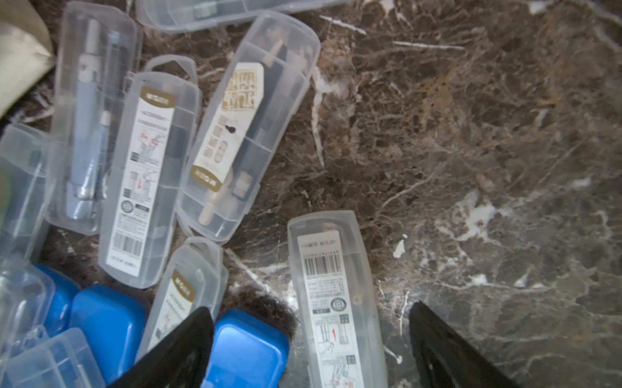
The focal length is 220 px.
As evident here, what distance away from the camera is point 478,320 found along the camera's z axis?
131 mm

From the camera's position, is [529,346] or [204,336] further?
[529,346]

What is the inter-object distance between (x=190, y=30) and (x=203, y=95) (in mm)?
36

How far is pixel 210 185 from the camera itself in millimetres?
130

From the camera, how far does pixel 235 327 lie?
135 millimetres

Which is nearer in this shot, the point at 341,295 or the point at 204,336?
the point at 204,336

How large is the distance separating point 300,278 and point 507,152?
0.449 feet

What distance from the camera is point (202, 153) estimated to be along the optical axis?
0.13m

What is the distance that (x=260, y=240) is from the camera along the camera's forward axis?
14.8 cm

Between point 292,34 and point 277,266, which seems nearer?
point 292,34

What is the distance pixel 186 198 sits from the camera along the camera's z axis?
0.441ft

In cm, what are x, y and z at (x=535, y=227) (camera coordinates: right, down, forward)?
(12.9, 1.9, 12.4)

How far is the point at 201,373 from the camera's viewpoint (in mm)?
88

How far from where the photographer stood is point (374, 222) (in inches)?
5.37

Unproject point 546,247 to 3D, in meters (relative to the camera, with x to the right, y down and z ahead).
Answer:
(0.135, 0.029, 0.124)

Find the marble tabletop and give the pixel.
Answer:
(471, 134)

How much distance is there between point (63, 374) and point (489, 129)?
0.954ft

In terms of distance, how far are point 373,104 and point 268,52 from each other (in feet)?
0.22
